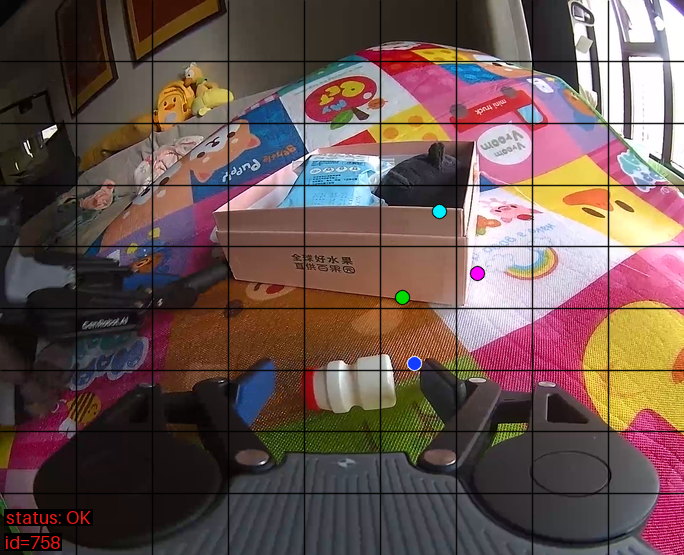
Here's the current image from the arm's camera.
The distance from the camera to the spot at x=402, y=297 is 21.7 cm.
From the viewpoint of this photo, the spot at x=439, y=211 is 17.2 cm away.
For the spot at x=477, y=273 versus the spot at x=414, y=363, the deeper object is the spot at x=477, y=273.
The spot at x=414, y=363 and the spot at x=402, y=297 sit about 5.6 cm from each other.
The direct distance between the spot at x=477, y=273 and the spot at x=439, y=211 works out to 8.1 cm.
